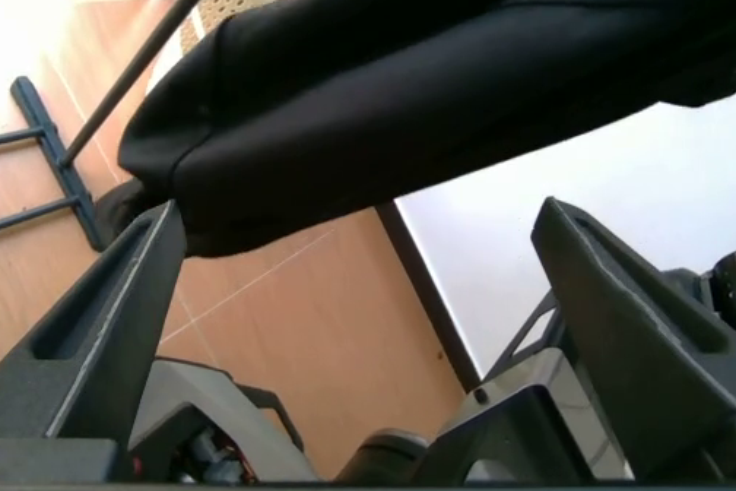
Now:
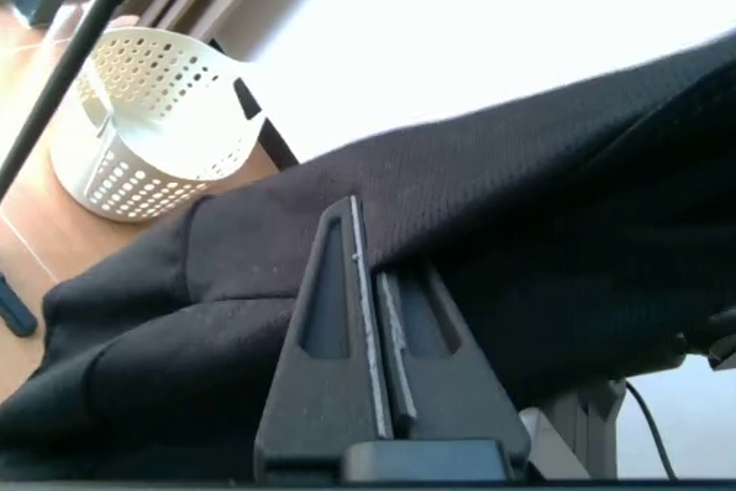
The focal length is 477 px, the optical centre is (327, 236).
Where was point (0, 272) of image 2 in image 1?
[88, 190]
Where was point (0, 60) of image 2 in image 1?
[115, 6]
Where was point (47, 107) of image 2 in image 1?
[162, 37]
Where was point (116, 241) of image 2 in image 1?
hidden
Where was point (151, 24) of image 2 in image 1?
out of view
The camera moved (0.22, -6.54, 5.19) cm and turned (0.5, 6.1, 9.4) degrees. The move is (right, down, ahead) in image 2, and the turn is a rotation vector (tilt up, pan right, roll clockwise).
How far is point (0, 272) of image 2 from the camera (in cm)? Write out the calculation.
Match in image 1: (88, 190)
Lens distortion: small
Corrected for the turn = (88, 190) rotated by (-0.5, -6.1, -9.4) degrees = (17, 238)
Parallax in y = 238 − 272 = -34 px
Pixels from centre = 238 − 236 = 2 px
Depth = (focal length × move down − pixels from centre × move ahead) ÷ parallax = (477 × (-6.54) − 2 × 5.19) ÷ (-34) = (-3119.58 − 10.38) ÷ (-34) = -3129.96 ÷ (-34) = 92.1 cm
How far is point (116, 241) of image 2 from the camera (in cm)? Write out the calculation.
Match in image 1: hidden, so can't triangulate
Estimated depth ≈ 110.8 cm
